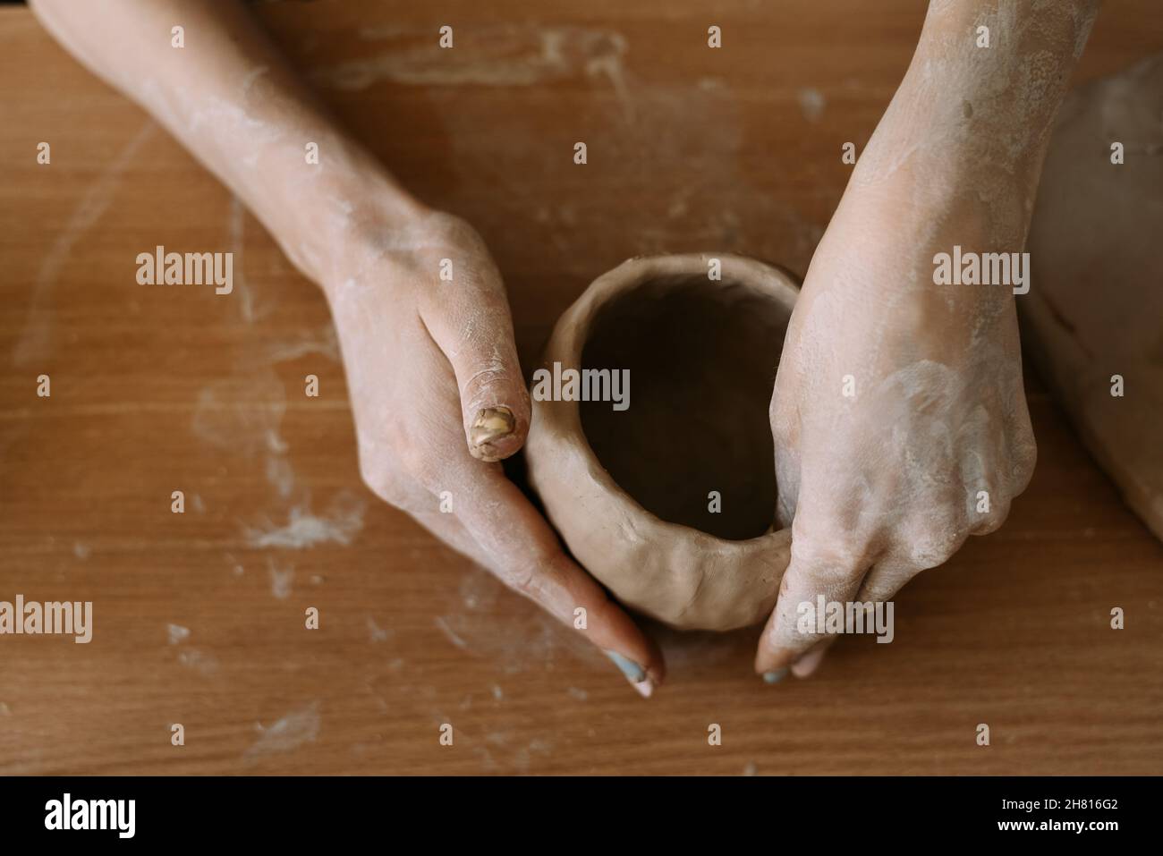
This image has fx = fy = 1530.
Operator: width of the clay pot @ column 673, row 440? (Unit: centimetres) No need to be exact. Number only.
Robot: 8
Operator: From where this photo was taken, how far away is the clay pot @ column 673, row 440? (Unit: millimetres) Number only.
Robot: 534
